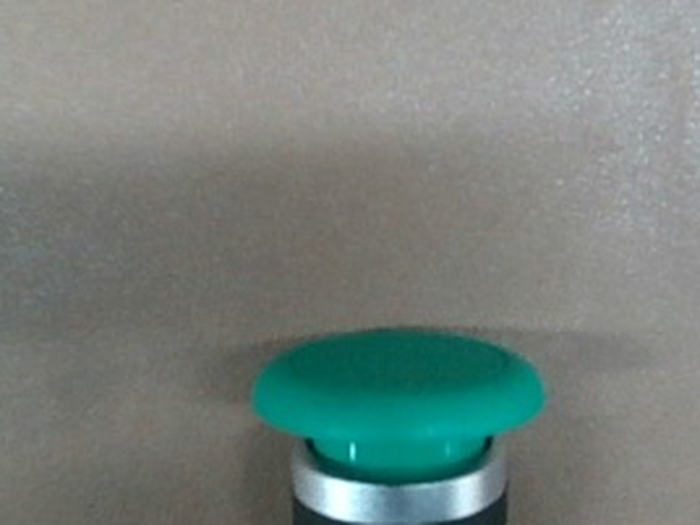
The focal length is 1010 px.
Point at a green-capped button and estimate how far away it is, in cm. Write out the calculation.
Location: (393, 403)
Edge pixels: (254, 406), (541, 406)
Span in the image = 541 − 254 = 287 px
Real span ≈ 3.7 cm
Depth = focal length × real span / span in the image = 1010 × 3.7 / 287 = 13.0 cm
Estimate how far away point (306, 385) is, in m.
0.13
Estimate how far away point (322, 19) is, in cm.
14.6
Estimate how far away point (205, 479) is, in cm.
15.6
